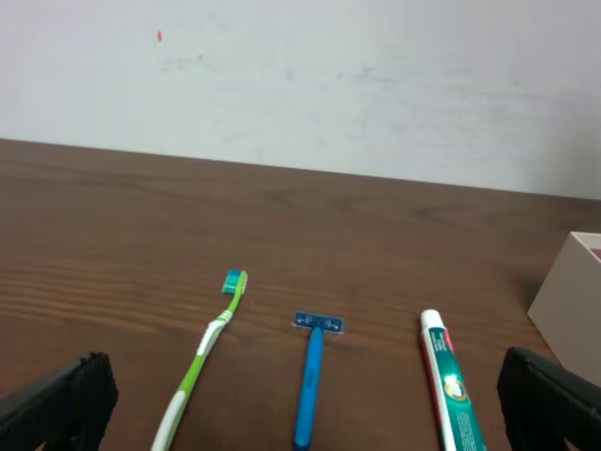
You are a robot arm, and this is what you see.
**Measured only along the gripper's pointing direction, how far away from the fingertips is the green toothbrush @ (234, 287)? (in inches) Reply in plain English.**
Along the tool axis, the green toothbrush @ (234, 287) sits beyond the tool tip by 9.0 inches.

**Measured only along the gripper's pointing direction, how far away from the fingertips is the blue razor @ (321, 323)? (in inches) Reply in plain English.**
Along the tool axis, the blue razor @ (321, 323) sits beyond the tool tip by 7.6 inches.

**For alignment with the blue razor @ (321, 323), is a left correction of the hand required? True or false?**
false

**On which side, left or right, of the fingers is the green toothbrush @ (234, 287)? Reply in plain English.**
Horizontally, the green toothbrush @ (234, 287) is offset from the gripper to the left.

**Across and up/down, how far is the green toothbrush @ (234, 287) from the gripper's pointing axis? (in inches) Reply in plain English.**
The sideways and vertical offset from the gripper's axis to the green toothbrush @ (234, 287) is 2.2 inches to the left and 5.3 inches down.

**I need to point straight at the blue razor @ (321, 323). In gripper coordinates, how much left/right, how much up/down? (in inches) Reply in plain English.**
The in-plane displacement from the gripper axis to the blue razor @ (321, 323) amounts to 0.7 inches to the right and 5.7 inches down.

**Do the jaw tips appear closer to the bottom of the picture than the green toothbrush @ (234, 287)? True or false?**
True.

